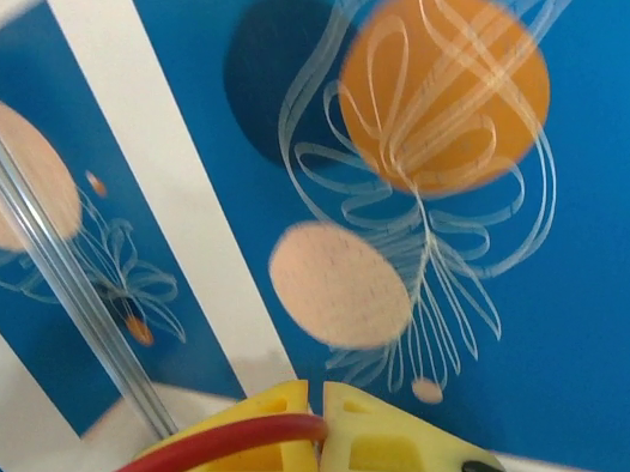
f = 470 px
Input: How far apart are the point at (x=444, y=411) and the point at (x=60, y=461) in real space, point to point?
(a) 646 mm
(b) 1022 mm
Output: (a)
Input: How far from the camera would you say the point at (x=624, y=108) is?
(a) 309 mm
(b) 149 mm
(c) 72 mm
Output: (a)
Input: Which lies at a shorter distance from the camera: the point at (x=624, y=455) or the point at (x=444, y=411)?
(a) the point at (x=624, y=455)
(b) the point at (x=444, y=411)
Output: (a)
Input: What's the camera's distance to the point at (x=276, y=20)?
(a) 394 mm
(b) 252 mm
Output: (a)
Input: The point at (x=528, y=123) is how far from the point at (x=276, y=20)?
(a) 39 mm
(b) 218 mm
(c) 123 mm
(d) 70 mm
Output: (b)
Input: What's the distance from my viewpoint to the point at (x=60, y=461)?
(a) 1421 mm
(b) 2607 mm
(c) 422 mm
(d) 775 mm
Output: (d)
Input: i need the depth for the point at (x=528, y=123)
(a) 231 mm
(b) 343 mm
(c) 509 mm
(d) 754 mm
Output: (b)
